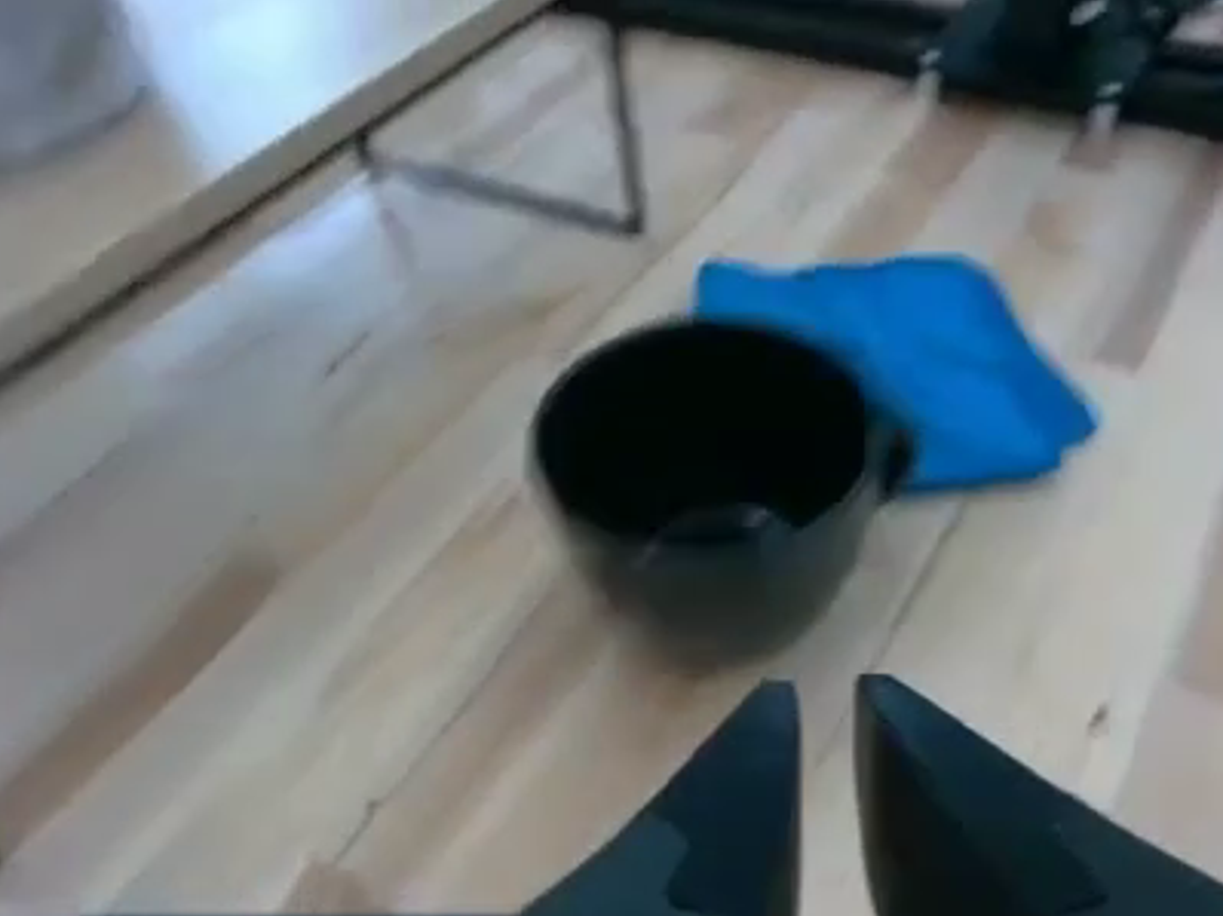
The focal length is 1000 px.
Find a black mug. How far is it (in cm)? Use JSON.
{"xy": [721, 458], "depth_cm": 36.8}
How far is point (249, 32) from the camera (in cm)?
37.8
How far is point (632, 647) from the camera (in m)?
0.37
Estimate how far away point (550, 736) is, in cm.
34.7
